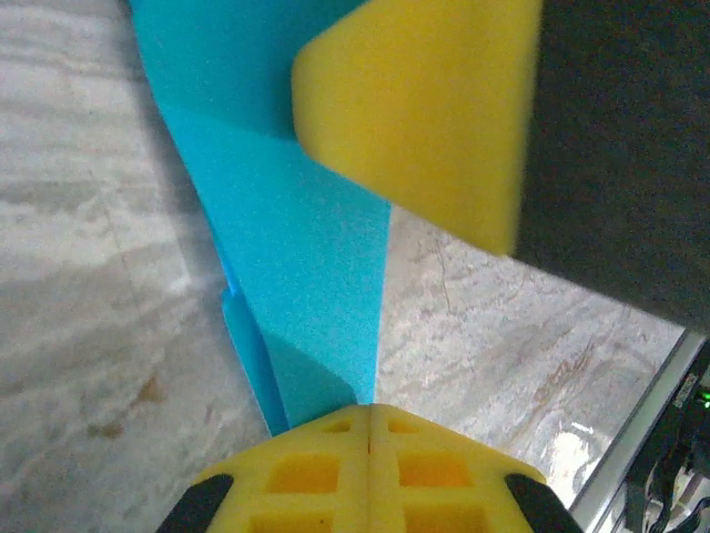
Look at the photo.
Can you tell how far the paper @ (300, 254) is from the camera?
[a] 7.8 centimeters
[b] 26.3 centimeters
[c] 17.5 centimeters
[d] 11.7 centimeters
[a] 7.8 centimeters
What's the camera depth reading for the surface at (204, 202)?
[a] 6.7 centimeters
[b] 3.1 centimeters
[a] 6.7 centimeters
Using depth, how far is the paper @ (300, 254) from the surface at (315, 465)?
[a] 3.6 centimeters
[b] 2.1 centimeters
[c] 1.3 centimeters
[a] 3.6 centimeters
distance the surface at (306, 391) and the surface at (204, 202)
[a] 4.0 centimeters
[b] 2.0 centimeters
[a] 4.0 centimeters
What's the z-distance of the surface at (391, 60) from the camera?
[a] 2.6 centimeters
[b] 5.2 centimeters
[b] 5.2 centimeters
From the camera, how far is the surface at (306, 391)?
[a] 0.9 centimeters
[b] 8.4 centimeters
[c] 3.9 centimeters
[d] 1.9 centimeters
[b] 8.4 centimeters
Please tell me the depth of the surface at (315, 465) as seen from the camera.
[a] 7.1 centimeters
[b] 4.7 centimeters
[a] 7.1 centimeters
Report the depth value at the surface at (267, 302).
[a] 36.5 centimeters
[b] 7.6 centimeters
[c] 16.6 centimeters
[b] 7.6 centimeters
